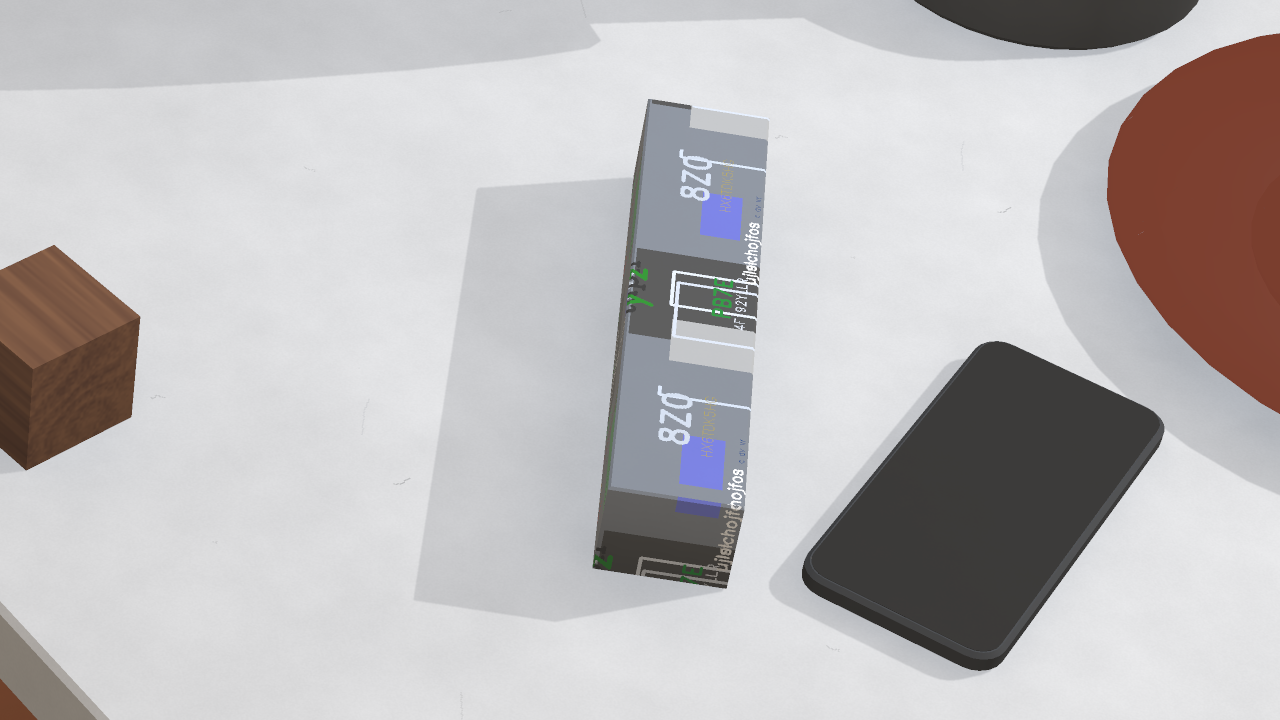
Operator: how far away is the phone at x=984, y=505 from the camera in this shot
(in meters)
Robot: 1.3 m
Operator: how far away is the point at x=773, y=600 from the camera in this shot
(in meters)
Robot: 1.3 m
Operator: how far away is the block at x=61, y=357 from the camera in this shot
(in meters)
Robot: 1.2 m
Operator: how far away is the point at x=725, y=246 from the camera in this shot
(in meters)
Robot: 1.3 m
